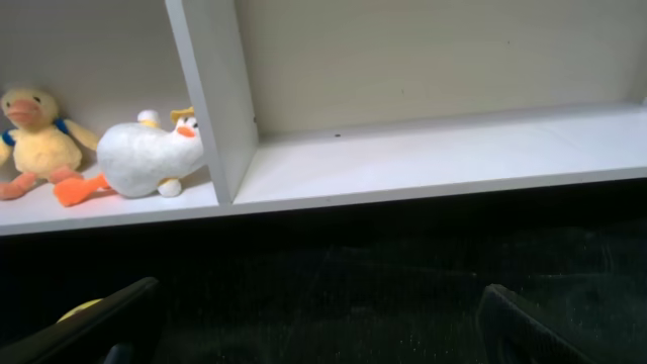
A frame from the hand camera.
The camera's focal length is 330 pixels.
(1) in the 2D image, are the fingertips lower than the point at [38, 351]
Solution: No.
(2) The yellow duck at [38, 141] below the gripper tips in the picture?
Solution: No.
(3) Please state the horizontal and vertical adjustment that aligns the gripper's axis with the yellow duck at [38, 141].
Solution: It's 33.1 cm left and 6.1 cm down.
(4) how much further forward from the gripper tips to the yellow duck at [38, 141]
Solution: 27.8 cm in the pointing direction.
